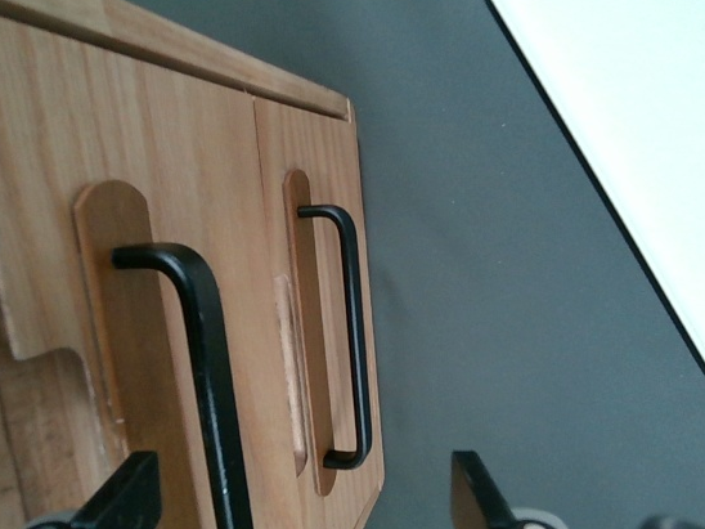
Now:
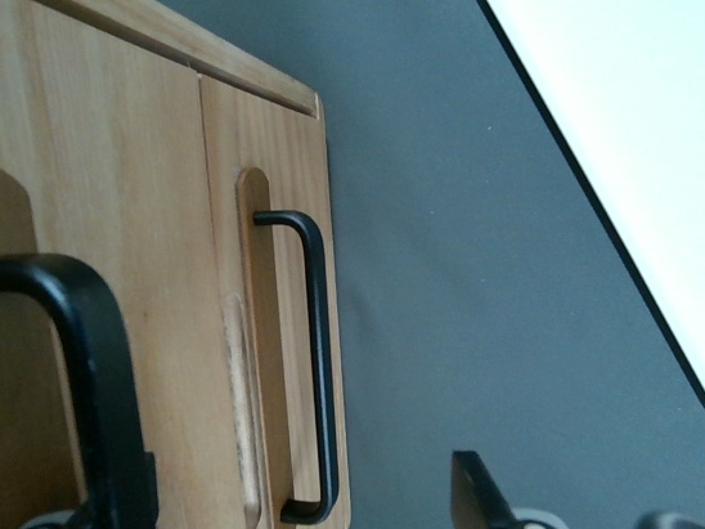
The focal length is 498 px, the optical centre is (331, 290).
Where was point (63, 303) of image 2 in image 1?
[181, 274]
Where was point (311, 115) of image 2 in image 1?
[344, 119]
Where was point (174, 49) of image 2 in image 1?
[234, 79]
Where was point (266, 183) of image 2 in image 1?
[307, 181]
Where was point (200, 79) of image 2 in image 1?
[254, 101]
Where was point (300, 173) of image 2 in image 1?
[335, 171]
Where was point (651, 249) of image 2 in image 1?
[652, 230]
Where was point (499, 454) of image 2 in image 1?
[517, 419]
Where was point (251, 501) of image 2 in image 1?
[299, 448]
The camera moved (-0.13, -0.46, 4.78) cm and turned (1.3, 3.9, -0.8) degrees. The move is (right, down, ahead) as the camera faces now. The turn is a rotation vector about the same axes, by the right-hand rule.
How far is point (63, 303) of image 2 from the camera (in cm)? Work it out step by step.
Match in image 1: (181, 274)
Lens distortion: small
Without the rotation = (181, 274) rotated by (-1.3, -3.9, 0.8) degrees = (143, 283)
Parallax in x = 143 - 63 = 80 px
Pixels from centre = 143 - 331 = -188 px
Depth = (focal length × move right - pixels from centre × move ahead) / parallax = (498 × (-0.13) - (-188) × 4.78) / 80 = (-64.74 - (-898.64)) / 80 = 833.9 / 80 = 10.4 cm
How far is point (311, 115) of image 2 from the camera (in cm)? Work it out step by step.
Match in image 1: (344, 119)
Lens distortion: small
Without the rotation = (344, 119) rotated by (-1.3, -3.9, 0.8) degrees = (312, 131)
Parallax in y = 131 - 115 = 16 px
Pixels from centre = 131 - 290 = -159 px
Depth = (focal length × move down - pixels from centre × move ahead) / parallax = (498 × (-0.46) - (-159) × 4.78) / 16 = (-229.08 - (-760.02)) / 16 = 530.94 / 16 = 33.2 cm
